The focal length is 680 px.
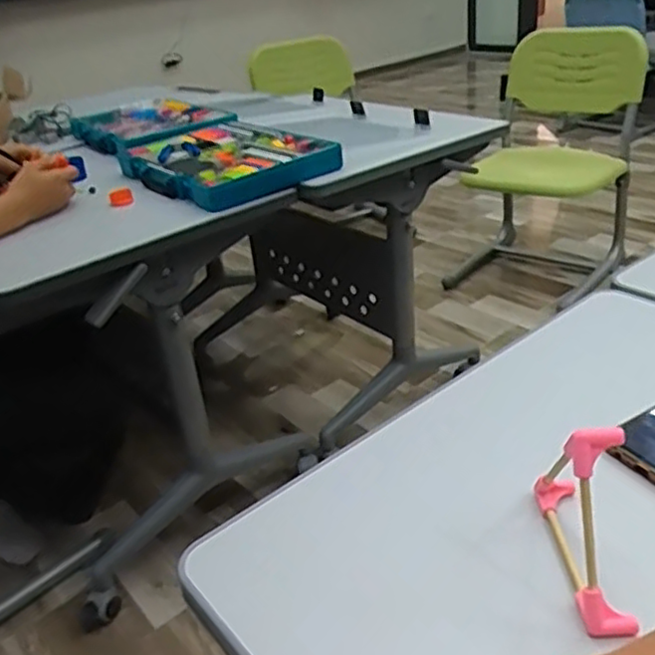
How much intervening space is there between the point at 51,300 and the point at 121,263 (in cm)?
10.9

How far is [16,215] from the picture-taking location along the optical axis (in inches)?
41.32

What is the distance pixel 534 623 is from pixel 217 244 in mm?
781

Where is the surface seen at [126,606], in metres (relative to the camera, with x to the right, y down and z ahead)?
(-0.347, 0.484, 1.173)

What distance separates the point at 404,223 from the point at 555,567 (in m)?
0.95

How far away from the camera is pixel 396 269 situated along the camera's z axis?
1359mm

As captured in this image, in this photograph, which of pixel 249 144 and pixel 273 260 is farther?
pixel 273 260

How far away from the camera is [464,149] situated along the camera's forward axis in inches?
49.56

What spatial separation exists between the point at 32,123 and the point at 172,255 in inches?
32.92

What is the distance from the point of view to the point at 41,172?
107.5 cm

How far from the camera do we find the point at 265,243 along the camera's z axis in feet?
5.57

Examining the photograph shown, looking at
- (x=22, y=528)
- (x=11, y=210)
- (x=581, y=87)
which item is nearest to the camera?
(x=11, y=210)

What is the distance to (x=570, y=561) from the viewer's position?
1.303 feet

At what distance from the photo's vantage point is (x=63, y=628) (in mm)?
1180

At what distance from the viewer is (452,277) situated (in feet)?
6.86

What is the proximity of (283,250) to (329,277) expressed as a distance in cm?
14.0

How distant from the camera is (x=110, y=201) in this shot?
3.706 ft

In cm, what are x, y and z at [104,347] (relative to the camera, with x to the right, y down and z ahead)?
(-35.7, 3.3, 108.1)

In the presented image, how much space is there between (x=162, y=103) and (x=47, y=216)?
0.65 m

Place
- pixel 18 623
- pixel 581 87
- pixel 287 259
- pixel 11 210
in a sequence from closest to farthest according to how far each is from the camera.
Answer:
pixel 11 210 → pixel 18 623 → pixel 287 259 → pixel 581 87

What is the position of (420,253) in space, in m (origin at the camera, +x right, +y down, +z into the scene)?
(0.332, -0.264, 2.415)

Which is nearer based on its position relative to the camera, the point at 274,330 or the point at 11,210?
the point at 11,210

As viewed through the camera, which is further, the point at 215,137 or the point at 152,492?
the point at 152,492
